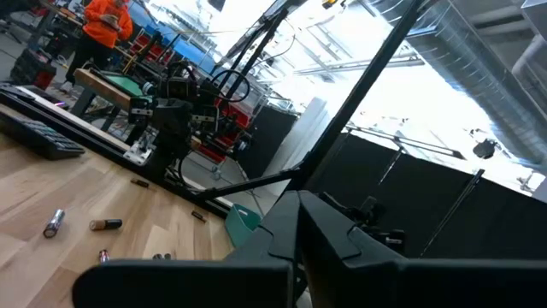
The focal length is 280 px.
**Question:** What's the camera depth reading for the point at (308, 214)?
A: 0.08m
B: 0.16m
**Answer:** A

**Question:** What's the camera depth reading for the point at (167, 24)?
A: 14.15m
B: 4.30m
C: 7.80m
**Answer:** B

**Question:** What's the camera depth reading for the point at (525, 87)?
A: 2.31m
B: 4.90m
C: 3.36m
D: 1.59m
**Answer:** A

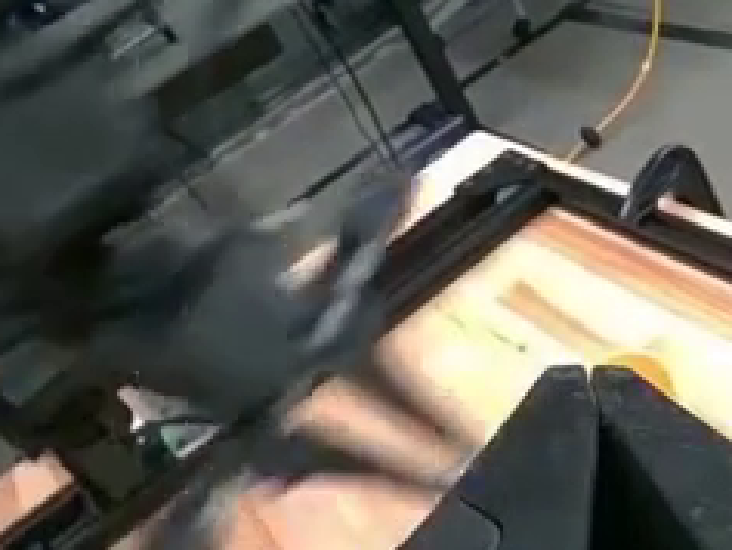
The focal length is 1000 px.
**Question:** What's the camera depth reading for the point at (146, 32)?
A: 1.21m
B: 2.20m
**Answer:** A

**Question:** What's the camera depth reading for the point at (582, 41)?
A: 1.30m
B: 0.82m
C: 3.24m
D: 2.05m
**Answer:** C

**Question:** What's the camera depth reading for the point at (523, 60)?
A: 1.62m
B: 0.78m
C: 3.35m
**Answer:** C

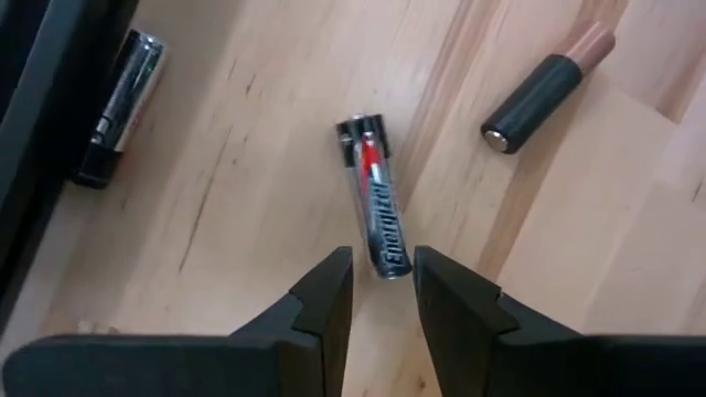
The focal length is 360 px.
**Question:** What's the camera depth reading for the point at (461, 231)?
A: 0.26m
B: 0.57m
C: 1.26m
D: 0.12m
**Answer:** D

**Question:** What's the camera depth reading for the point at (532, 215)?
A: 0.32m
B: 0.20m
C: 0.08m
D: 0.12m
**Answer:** D

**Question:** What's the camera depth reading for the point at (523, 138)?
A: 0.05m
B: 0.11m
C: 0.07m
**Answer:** B

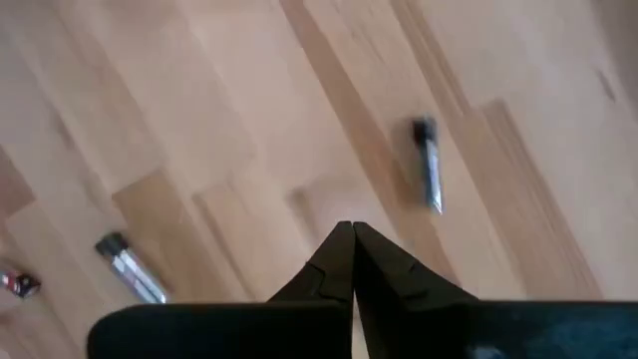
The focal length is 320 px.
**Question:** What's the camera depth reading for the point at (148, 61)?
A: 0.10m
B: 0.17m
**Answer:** B

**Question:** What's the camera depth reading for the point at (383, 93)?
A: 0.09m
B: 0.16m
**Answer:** B

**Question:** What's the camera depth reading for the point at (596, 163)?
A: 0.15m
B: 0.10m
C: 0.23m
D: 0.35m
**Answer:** A

